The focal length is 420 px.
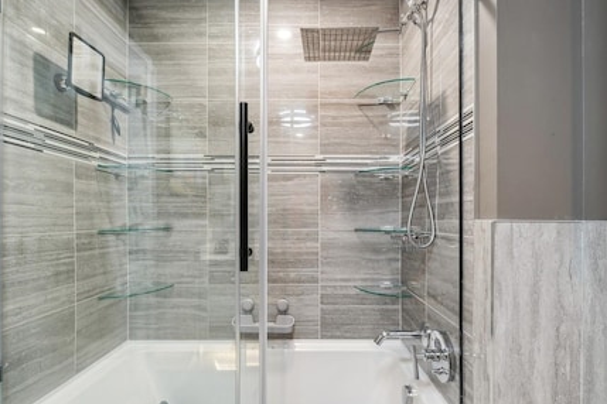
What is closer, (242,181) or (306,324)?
(242,181)

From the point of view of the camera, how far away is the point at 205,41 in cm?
144

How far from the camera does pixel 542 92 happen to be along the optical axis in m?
1.22

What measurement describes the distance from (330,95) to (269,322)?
1289 mm

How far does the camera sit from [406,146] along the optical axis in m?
2.24

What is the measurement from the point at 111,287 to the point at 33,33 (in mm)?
915

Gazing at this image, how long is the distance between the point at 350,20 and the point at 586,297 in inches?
73.9

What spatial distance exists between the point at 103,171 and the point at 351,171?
1311 mm

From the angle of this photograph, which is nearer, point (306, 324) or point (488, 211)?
point (488, 211)

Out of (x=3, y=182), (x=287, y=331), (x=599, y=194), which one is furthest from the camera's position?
(x=287, y=331)

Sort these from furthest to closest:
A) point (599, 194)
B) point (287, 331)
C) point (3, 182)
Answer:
point (287, 331)
point (3, 182)
point (599, 194)

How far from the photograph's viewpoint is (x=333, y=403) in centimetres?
205

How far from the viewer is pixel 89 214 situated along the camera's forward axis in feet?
4.83

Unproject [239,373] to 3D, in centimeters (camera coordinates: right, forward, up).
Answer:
(-21, 137, -57)

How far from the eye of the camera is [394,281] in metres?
2.32

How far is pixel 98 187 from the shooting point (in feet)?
4.85

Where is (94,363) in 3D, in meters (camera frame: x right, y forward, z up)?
(-0.76, 1.46, -0.58)

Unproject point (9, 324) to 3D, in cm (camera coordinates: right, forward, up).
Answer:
(-98, 134, -41)

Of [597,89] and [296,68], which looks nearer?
[597,89]

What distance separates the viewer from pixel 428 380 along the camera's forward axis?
1718 mm

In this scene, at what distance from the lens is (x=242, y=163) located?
1.37m

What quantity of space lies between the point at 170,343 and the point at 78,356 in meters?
0.36

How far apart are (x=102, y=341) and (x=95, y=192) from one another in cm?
54
